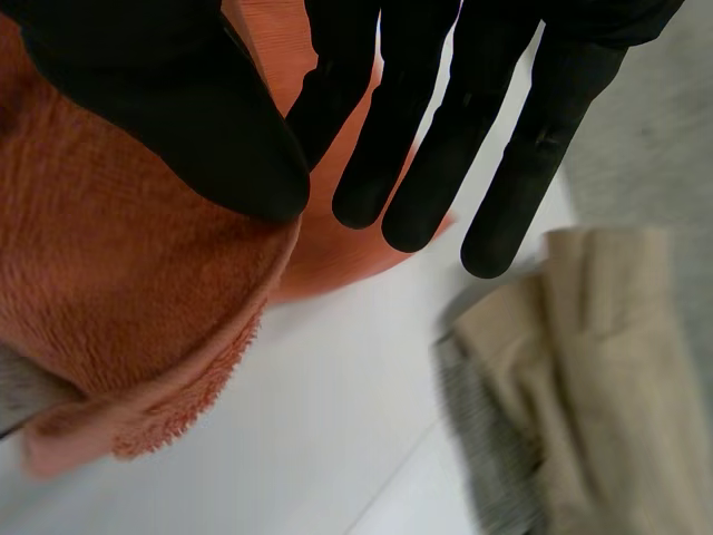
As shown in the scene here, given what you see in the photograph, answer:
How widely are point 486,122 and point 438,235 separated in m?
0.20

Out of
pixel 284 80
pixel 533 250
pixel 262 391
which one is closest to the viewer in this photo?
pixel 262 391

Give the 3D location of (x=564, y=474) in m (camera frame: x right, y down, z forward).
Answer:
(0.118, 0.117, 0.243)

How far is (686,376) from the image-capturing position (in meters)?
0.23

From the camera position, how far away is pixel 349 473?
0.23 m

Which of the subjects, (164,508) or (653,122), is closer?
(164,508)

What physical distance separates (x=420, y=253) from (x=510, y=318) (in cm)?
7.7

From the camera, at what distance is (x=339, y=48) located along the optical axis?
0.12 meters

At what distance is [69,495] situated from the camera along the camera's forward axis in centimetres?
14.3

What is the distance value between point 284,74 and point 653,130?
50.0 cm

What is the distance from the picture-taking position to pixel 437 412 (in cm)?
29.7

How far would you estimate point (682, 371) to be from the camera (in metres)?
0.23

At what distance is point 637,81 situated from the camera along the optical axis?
0.52 metres

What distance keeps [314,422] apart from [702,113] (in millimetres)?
562

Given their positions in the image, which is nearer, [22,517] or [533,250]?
[22,517]

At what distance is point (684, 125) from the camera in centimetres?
51.1

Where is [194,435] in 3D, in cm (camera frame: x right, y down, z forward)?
(-6.4, 6.9, 17.7)
